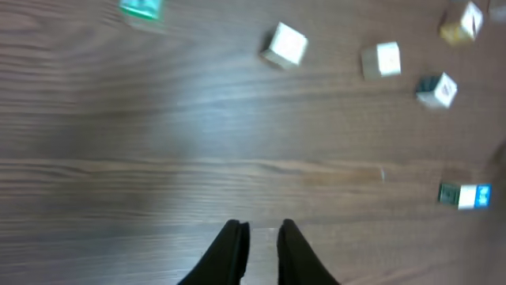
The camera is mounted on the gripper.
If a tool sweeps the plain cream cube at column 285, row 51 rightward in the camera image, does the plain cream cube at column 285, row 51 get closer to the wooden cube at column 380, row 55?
yes

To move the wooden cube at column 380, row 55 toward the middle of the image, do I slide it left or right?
left

